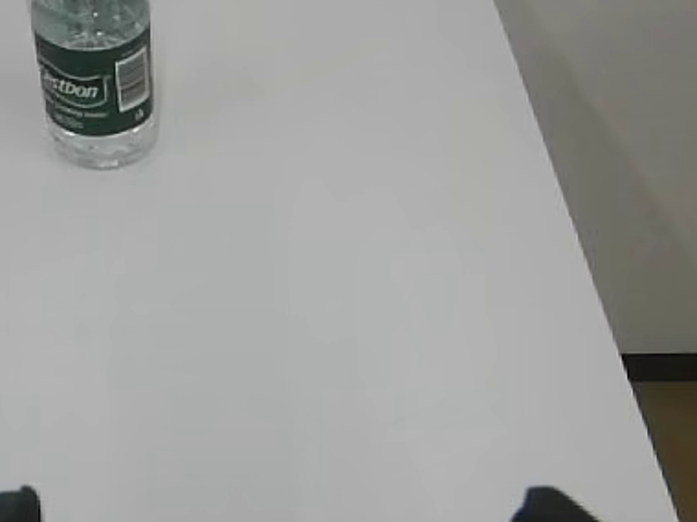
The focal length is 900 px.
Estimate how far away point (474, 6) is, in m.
0.59
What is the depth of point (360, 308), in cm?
43.0
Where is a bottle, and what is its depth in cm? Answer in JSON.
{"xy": [94, 50], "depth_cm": 41.2}
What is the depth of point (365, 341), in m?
0.42
